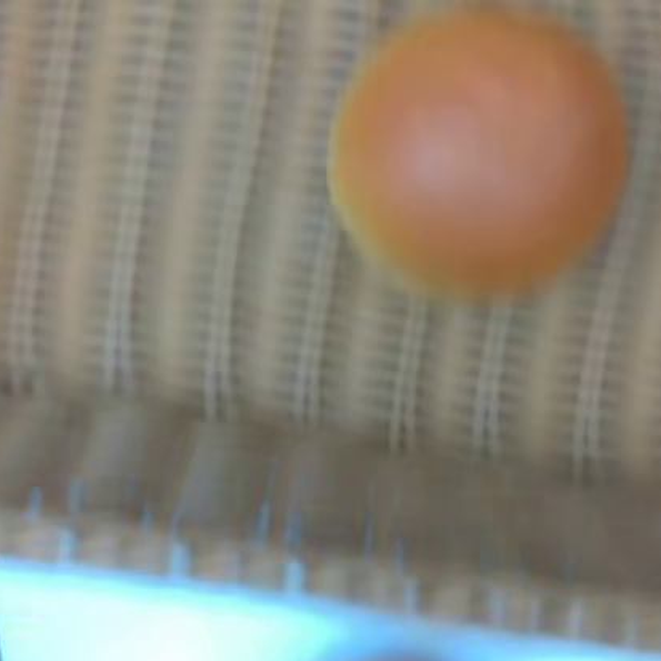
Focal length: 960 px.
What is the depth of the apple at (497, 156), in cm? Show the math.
True span ≈ 6.8 cm
Opposite edges: (338, 115), (621, 189)
Span in pixels = √((621 - 338)² + (189 - 115)²) = 293 px
Distance from the camera = focal length × true span / span in pixels = 960 × 6.8 / 293 = 22.3 cm
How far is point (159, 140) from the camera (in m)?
0.254
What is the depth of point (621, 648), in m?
0.194
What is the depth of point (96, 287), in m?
0.256
